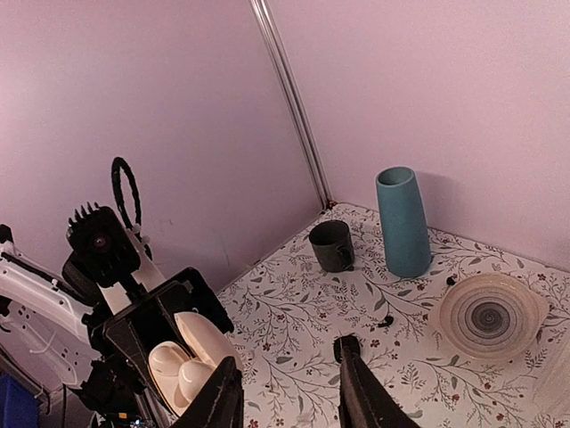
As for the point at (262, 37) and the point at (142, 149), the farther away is the point at (262, 37).
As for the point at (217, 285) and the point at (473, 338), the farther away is the point at (217, 285).
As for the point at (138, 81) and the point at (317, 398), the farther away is the point at (138, 81).
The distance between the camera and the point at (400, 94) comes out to 55.4 centimetres.
